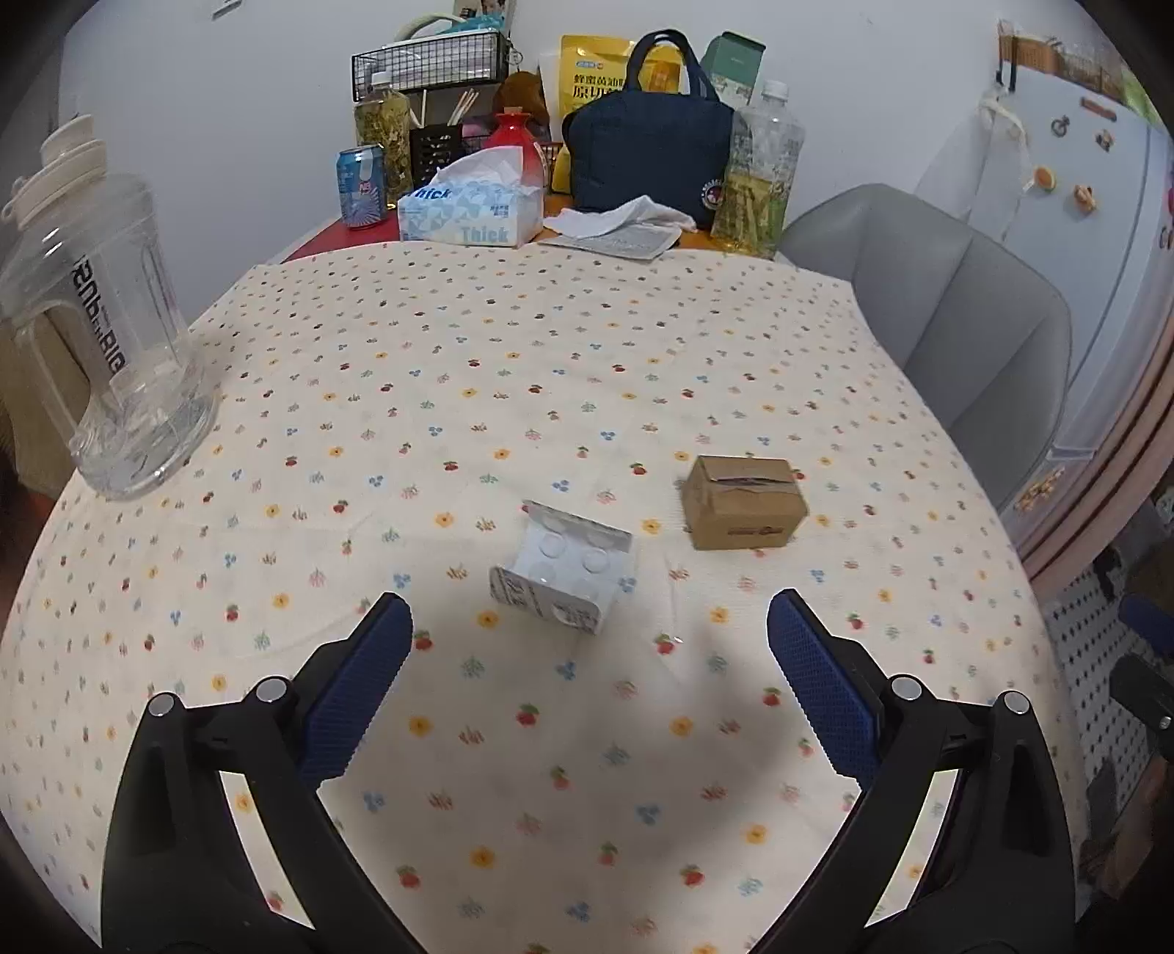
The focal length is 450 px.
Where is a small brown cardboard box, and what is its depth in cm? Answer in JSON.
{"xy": [739, 501], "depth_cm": 17.2}
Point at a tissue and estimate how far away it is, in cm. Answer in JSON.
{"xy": [478, 200], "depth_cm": 37.4}
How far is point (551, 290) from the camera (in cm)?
34.5
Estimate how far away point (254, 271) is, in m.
0.38
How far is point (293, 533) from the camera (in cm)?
17.1
